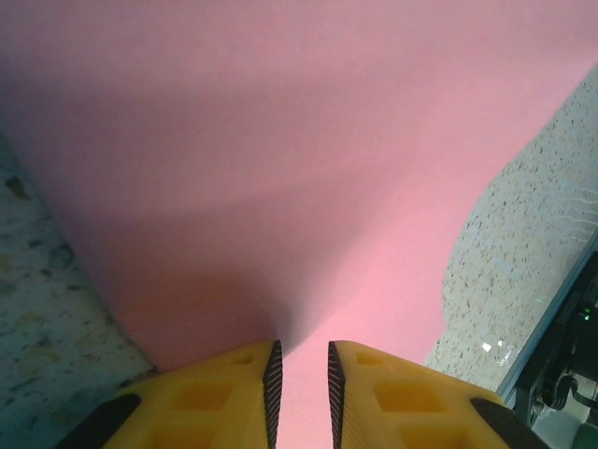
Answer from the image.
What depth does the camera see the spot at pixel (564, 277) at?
The distance between the lens and the spot at pixel (564, 277) is 0.313 m.

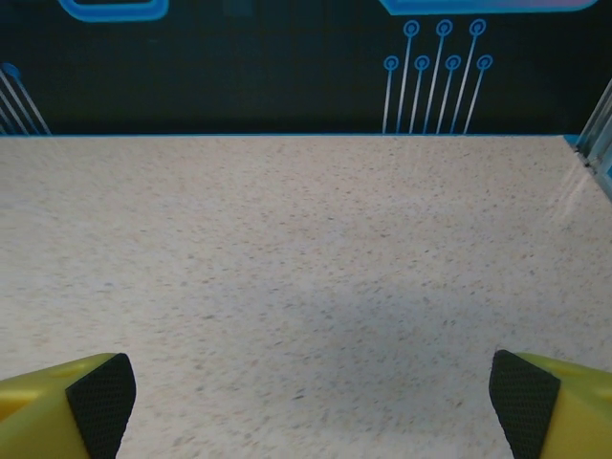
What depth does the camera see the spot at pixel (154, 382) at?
The distance between the lens and the spot at pixel (154, 382) is 0.281 m.

